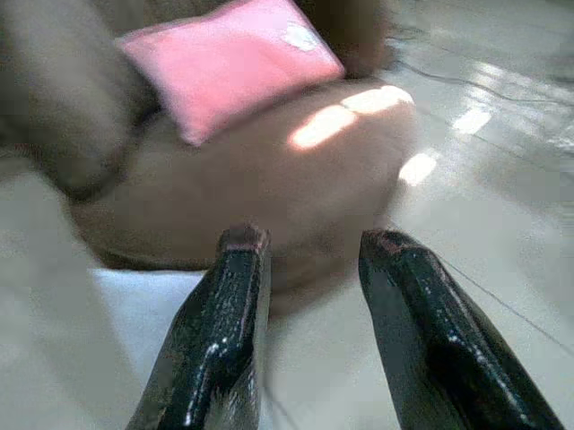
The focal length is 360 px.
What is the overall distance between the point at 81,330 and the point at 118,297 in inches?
16.83

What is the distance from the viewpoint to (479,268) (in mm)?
883

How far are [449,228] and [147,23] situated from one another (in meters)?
0.888

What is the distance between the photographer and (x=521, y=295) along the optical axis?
83.0cm

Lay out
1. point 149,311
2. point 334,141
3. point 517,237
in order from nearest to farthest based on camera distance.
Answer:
point 149,311 < point 334,141 < point 517,237

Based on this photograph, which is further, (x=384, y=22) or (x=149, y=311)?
(x=384, y=22)

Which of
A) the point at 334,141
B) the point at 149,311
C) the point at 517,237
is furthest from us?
the point at 517,237

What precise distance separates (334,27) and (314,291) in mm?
608

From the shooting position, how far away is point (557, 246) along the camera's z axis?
0.912 m

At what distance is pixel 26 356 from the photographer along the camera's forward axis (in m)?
0.832

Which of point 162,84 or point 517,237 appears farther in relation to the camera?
point 517,237

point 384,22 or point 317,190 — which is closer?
point 317,190

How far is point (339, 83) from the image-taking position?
0.833 meters

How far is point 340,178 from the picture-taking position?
0.625 meters

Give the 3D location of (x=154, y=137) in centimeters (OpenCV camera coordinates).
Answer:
(-27.0, -15.1, 74.3)

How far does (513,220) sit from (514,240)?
0.247ft

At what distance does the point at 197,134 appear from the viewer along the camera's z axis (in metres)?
0.681

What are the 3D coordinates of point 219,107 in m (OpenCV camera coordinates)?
(-0.126, -0.195, 0.680)

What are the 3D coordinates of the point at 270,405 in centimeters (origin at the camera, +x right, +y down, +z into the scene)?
(-3.2, 37.7, 70.8)

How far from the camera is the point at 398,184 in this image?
27.96 inches

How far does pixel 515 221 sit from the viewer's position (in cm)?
98.0

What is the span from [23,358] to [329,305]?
70.7 cm

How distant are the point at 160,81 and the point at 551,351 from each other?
958mm
